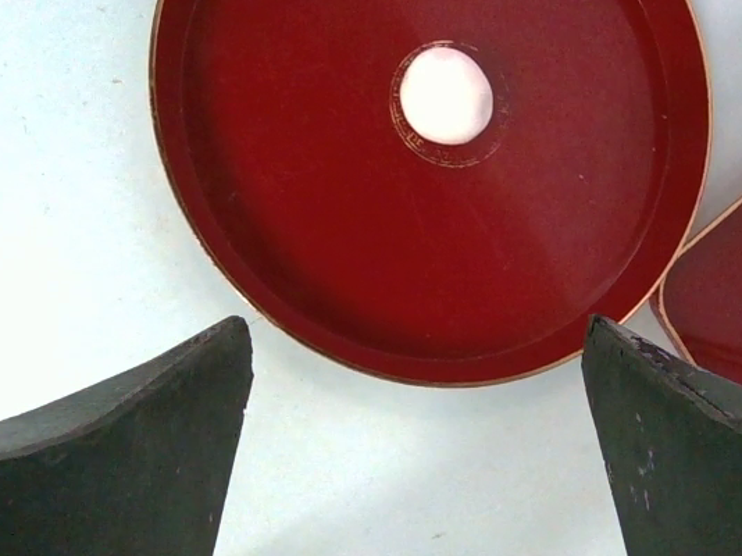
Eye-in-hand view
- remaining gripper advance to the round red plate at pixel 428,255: 12.6 centimeters.
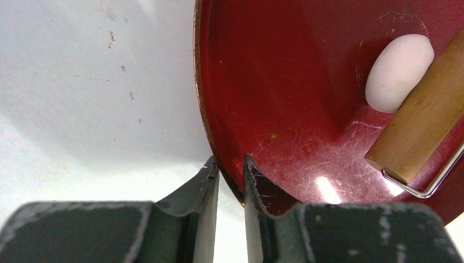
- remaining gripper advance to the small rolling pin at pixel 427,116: 1.3 centimeters.
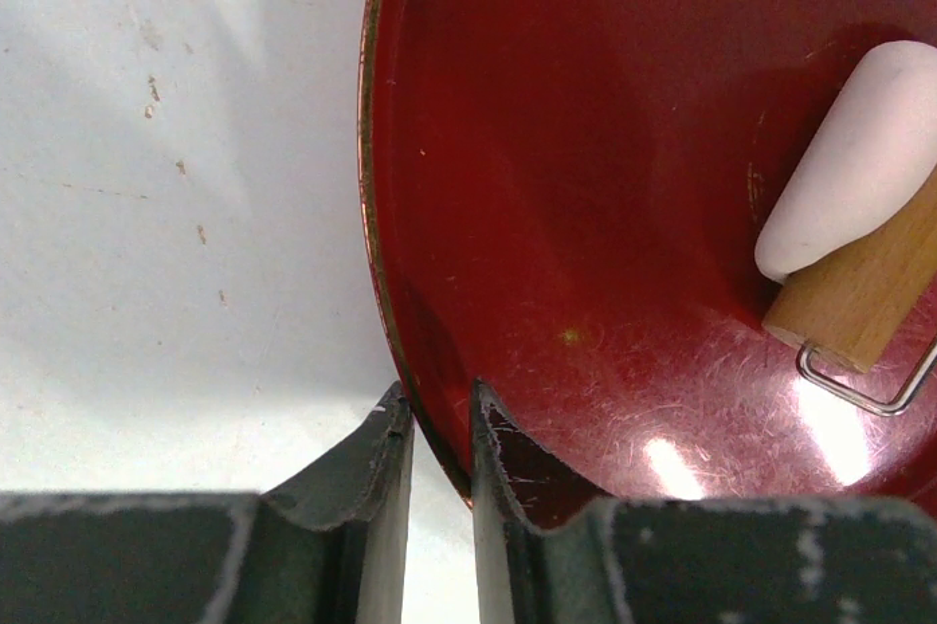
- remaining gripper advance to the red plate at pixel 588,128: 4.9 centimeters.
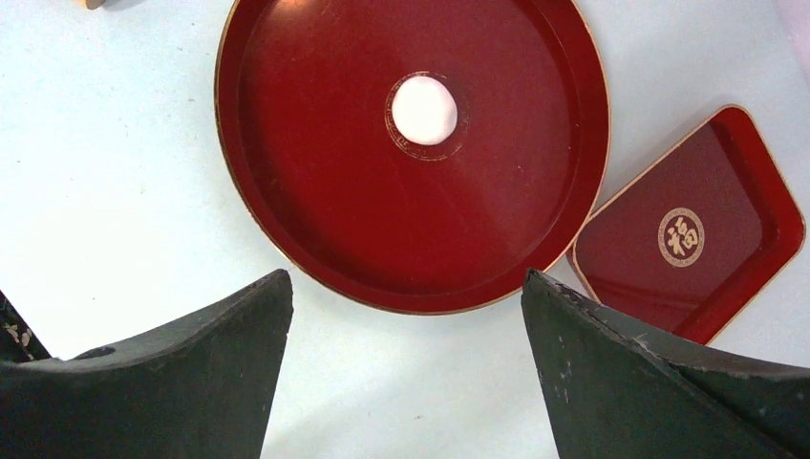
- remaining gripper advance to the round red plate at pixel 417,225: 12.5 centimeters.
